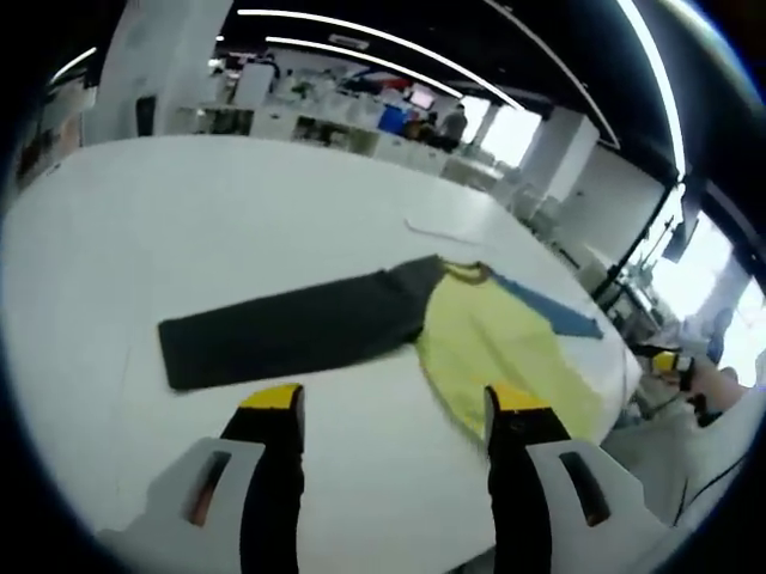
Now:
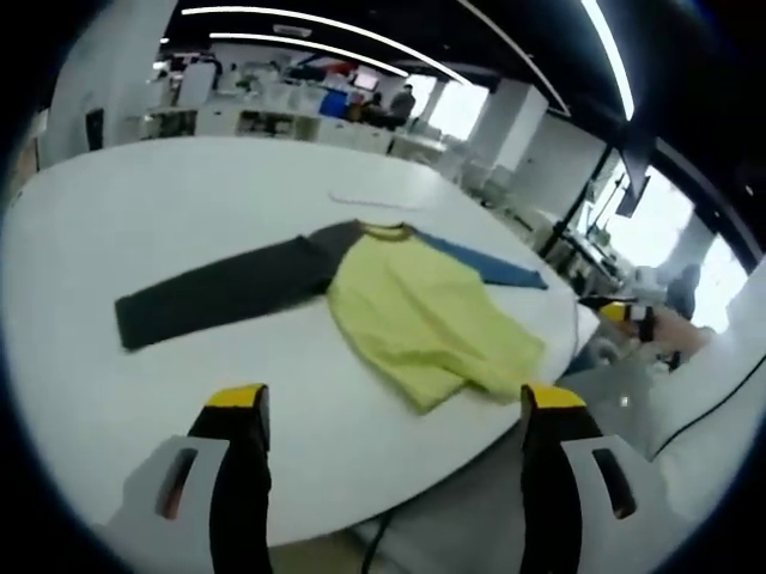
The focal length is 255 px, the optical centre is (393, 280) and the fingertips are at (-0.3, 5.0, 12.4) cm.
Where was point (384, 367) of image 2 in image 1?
[472, 427]
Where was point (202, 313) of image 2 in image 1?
[269, 355]
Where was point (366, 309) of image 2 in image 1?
[454, 362]
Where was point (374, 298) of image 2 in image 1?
[459, 349]
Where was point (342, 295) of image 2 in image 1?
[432, 346]
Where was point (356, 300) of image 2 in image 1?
[444, 352]
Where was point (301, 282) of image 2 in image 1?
[389, 328]
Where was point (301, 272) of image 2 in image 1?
[387, 314]
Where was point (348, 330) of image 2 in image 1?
[441, 389]
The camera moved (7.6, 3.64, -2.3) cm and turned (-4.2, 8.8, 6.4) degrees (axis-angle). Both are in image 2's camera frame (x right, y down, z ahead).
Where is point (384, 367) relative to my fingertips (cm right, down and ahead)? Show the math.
In image 1: (472, 427)
Lens distortion: too large to triangulate
Depth by eye ~ 27.4 cm
Right of the camera ~ -1.0 cm
Down from the camera ~ 9.9 cm
From the fingertips = (right, down, depth) - fingertips = (-1.0, 9.9, 27.4) - (-0.3, 5.0, 12.4) = (-0.7, 4.9, 15.0) cm
Between the fingers? no
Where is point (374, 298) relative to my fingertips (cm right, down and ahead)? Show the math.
In image 1: (459, 349)
Lens distortion: too large to triangulate
Depth by eye ~ 35.5 cm
Right of the camera ~ -2.8 cm
Down from the camera ~ 2.6 cm
From the fingertips = (right, down, depth) - fingertips = (-2.8, 2.6, 35.5) - (-0.3, 5.0, 12.4) = (-2.5, -2.4, 23.1) cm
Between the fingers? no
